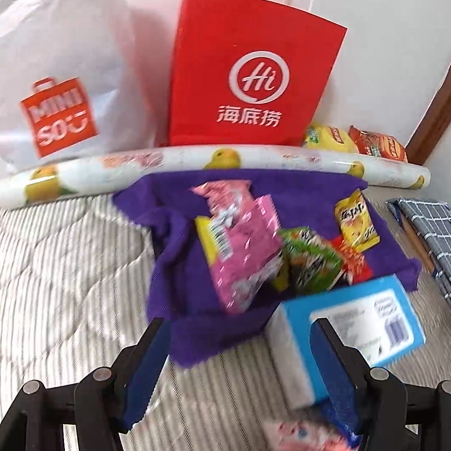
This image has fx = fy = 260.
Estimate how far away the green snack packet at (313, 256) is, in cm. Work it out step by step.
Real span ≈ 4.9 cm
Edge pixels: (288, 263), (335, 251)
Span in pixels = √((335 - 288)² + (263 - 251)²) = 49 px
Depth = focal length · real span / span in pixels = 260 · 4.9 / 49 = 26.0 cm
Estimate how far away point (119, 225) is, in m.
0.297
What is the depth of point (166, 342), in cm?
11.1
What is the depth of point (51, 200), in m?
0.280
